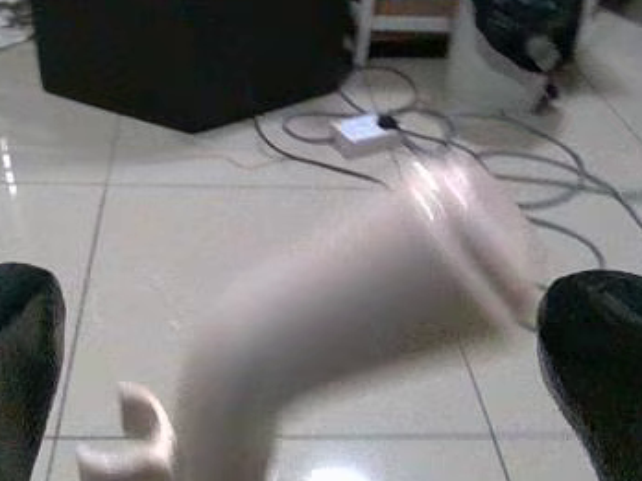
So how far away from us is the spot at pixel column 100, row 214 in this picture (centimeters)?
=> 113.9 cm
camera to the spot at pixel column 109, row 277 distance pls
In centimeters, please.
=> 102.9 cm
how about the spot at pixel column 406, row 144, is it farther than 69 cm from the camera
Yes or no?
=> yes
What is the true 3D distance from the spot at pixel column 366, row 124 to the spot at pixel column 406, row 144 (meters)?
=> 0.083 m
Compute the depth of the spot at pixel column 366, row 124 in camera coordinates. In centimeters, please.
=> 136.3 cm
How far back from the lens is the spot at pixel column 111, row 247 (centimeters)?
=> 107.9 cm
